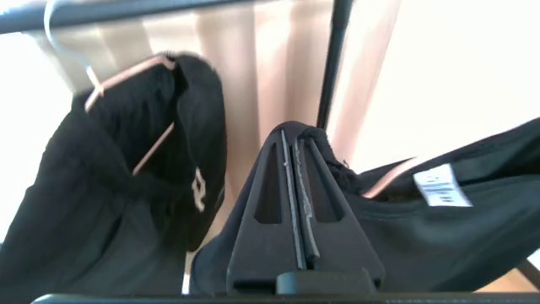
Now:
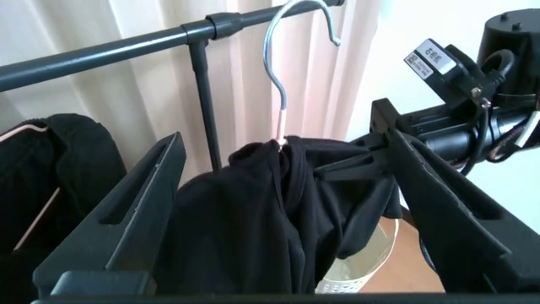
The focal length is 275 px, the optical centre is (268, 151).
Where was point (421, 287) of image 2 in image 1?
out of view
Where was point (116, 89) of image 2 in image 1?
[233, 38]
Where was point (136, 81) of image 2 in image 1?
[254, 33]
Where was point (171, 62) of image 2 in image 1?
[291, 18]
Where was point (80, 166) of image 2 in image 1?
[194, 108]
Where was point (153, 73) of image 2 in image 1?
[271, 26]
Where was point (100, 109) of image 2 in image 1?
[216, 56]
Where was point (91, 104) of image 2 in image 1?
[209, 50]
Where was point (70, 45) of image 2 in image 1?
out of view
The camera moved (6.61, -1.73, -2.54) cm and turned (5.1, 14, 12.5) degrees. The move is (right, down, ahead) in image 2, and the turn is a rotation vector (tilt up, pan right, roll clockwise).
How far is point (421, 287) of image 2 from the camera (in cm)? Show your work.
In image 1: out of view, so can't triangulate
Depth by eye: about 123.6 cm
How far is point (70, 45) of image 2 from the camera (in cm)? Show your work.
In image 1: out of view, so can't triangulate
Depth by eye: about 47.1 cm
